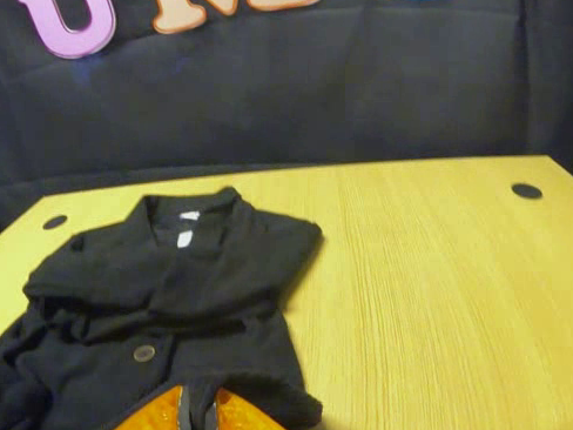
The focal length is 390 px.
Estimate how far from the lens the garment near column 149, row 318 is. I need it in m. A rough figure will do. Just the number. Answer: 0.34
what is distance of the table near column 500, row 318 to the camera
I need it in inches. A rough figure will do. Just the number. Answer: 13
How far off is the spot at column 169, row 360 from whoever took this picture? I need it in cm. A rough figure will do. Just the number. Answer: 32
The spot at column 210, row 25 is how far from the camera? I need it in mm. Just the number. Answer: 728
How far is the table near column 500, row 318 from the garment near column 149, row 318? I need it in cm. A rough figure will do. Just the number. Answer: 35
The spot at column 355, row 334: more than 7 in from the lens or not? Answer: Yes
